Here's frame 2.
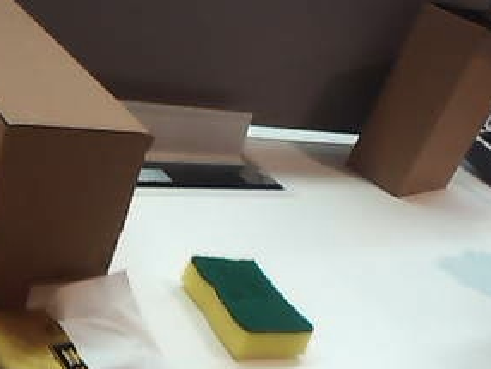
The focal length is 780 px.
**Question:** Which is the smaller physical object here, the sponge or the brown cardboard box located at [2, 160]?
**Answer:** the sponge

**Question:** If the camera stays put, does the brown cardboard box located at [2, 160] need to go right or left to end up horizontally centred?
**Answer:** right

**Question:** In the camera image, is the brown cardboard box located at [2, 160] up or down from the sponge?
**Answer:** up

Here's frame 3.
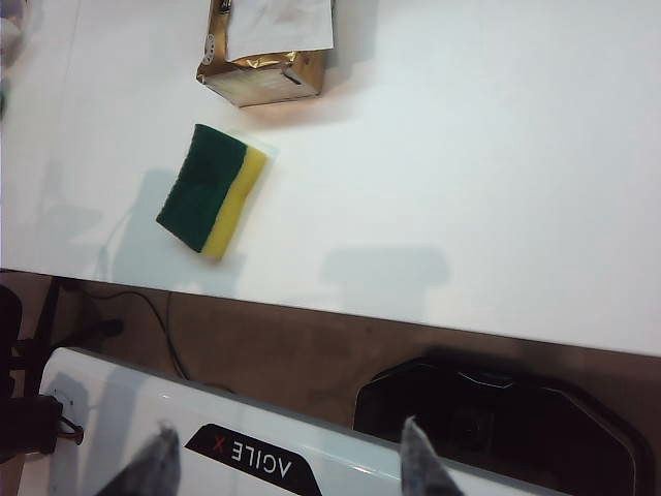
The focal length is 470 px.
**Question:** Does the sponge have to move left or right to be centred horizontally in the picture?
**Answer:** right

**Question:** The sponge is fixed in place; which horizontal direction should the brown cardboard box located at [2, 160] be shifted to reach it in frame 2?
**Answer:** right

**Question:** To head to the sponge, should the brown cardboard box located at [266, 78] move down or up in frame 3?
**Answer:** down

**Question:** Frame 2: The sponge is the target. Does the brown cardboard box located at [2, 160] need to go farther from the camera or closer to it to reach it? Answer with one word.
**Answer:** farther

